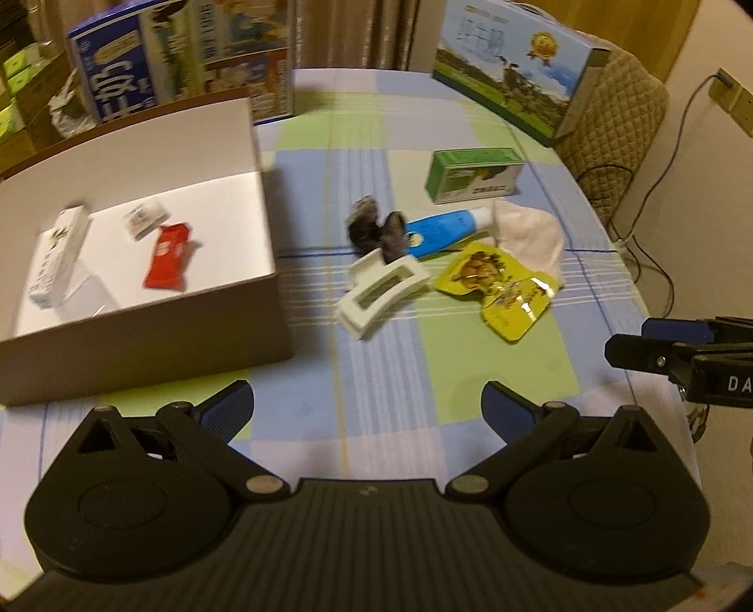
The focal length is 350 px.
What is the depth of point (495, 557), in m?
0.041
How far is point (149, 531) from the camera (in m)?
0.040
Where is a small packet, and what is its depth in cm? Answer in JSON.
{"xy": [516, 294], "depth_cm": 31.7}
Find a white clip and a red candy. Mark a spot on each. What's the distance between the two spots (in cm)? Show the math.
White clip: pixel (370, 298), depth ≈ 29.4 cm
Red candy: pixel (168, 258), depth ≈ 29.0 cm
Gap across the image ≈ 19.2 cm
Depth gap = 29.4 − 29.0 = 0.4 cm
Distance = √(gap across the image² + depth gap²) = √(19.2² + 0.4²) = 19.2 cm
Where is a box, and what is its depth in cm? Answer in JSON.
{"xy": [513, 60], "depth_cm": 43.6}
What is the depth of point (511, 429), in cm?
10.7
